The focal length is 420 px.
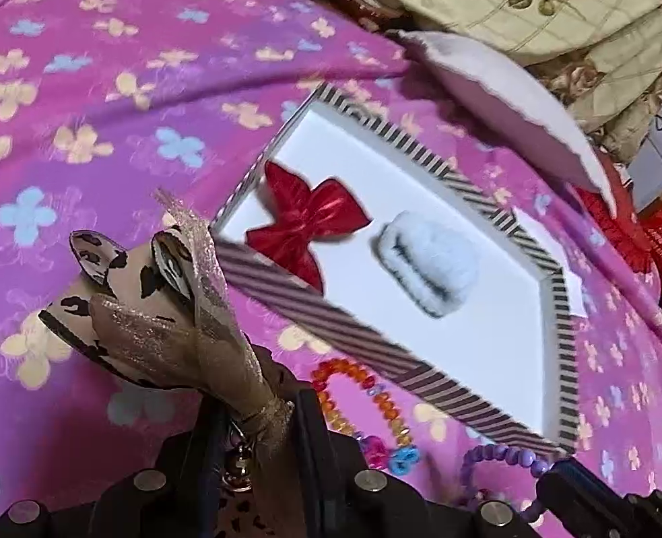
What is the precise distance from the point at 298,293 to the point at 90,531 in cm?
17.9

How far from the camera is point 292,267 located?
0.252m

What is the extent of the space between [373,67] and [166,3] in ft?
0.906

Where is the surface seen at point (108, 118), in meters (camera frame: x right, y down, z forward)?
(-0.158, -0.114, 0.257)

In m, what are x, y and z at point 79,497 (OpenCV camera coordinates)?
(-0.111, 0.104, 0.141)

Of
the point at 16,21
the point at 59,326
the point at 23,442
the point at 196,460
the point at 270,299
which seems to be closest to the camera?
the point at 196,460

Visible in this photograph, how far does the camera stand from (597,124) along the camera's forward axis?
0.919 m

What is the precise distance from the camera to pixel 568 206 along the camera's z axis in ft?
1.961

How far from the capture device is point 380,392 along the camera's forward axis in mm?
253

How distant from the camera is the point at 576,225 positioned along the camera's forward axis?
1.941ft

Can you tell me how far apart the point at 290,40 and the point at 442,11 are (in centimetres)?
47.3

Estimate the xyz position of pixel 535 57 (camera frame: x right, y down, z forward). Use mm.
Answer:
(477, -473, 767)

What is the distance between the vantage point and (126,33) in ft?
1.109

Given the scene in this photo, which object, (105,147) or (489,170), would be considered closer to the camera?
(105,147)

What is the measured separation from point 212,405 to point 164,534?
0.041 metres

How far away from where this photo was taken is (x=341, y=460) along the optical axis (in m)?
0.088

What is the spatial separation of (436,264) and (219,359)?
23.2cm

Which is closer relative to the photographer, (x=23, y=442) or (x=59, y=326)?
(x=59, y=326)

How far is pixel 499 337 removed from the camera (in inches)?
13.87

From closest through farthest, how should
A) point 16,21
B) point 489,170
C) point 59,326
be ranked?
point 59,326
point 16,21
point 489,170

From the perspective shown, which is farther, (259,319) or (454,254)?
(454,254)

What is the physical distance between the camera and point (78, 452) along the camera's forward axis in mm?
152

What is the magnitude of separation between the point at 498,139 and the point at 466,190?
275 mm
